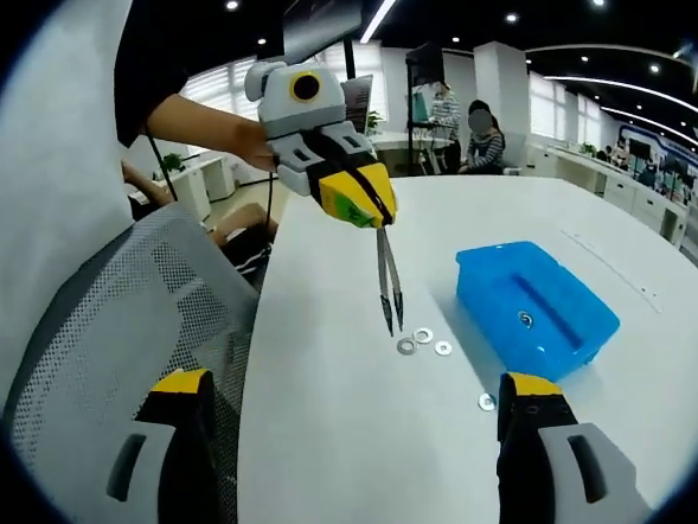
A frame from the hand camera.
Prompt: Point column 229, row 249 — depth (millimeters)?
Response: Approx. 844 mm.

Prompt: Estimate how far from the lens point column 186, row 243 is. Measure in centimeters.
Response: Approx. 23.2 cm.

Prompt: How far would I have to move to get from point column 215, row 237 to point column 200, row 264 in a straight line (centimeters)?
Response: Approx. 65.3 cm.

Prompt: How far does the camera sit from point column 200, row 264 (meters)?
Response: Approx. 0.246 m.

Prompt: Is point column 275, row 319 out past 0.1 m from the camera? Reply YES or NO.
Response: YES.

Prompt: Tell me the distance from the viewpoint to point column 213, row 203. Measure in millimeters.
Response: Approx. 3623 mm.

